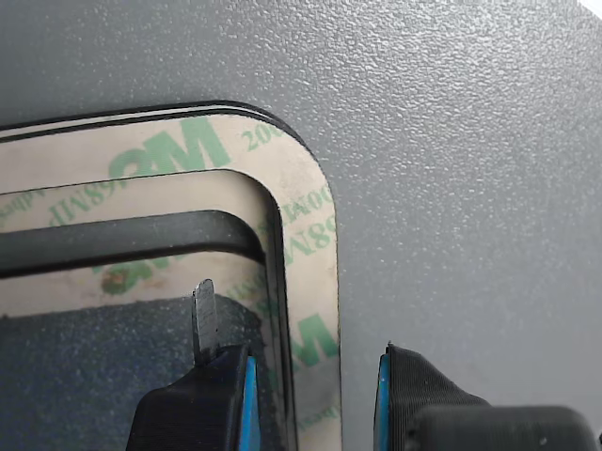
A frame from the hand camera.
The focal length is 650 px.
From the viewpoint of this photo, the spot at pixel 110,346 is 162mm away.
Out of the spot at pixel 406,134 and the spot at pixel 541,327, the one further from the camera is the spot at pixel 541,327.
Looking through the camera, the spot at pixel 557,105 is about 148mm away.
